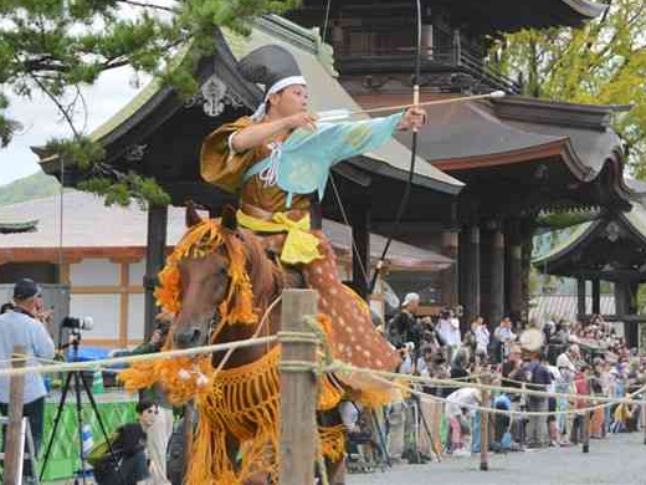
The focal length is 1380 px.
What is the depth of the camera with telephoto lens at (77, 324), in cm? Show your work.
Endpoints: (62, 322), (93, 324)
Physical size ≈ 26.1 cm
Apparent size = √((93 − 62)² + (324 − 322)²) = 31 px
Depth = focal length × physical size ÷ apparent size = 1380 × 26.1 ÷ 31 = 1161.9 cm
